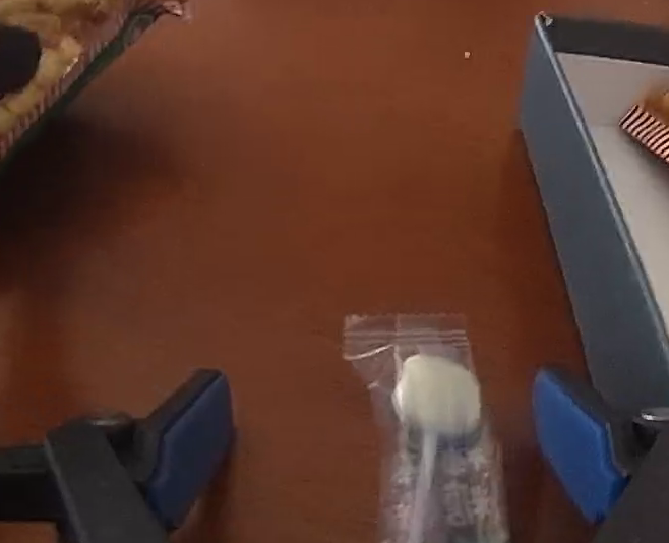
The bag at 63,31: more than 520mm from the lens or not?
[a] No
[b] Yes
a
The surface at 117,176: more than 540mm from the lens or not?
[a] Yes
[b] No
b
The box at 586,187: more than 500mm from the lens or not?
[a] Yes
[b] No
b
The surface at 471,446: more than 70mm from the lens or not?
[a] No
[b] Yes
b
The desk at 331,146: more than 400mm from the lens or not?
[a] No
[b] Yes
a
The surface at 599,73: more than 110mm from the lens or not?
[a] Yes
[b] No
a
